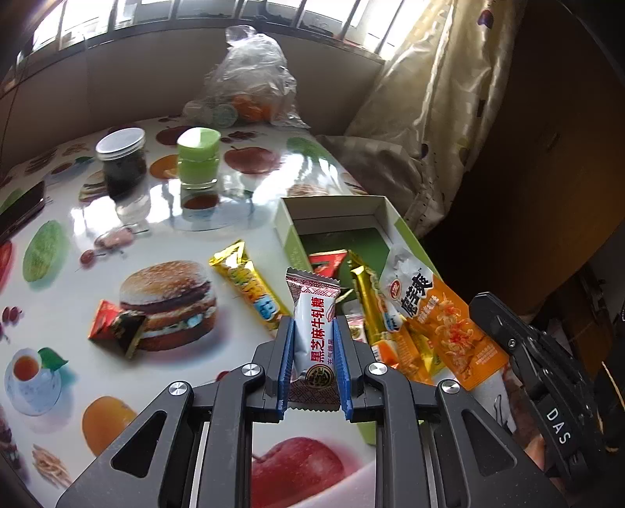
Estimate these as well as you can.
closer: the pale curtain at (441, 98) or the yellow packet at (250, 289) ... the yellow packet
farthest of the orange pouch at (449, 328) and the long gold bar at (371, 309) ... the long gold bar
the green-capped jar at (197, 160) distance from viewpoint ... 0.23 meters
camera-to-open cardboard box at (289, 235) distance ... 0.22 meters
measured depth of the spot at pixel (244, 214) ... 0.26 meters
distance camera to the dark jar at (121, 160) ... 0.20 meters
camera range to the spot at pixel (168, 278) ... 0.19 meters
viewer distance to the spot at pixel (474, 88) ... 0.38 meters
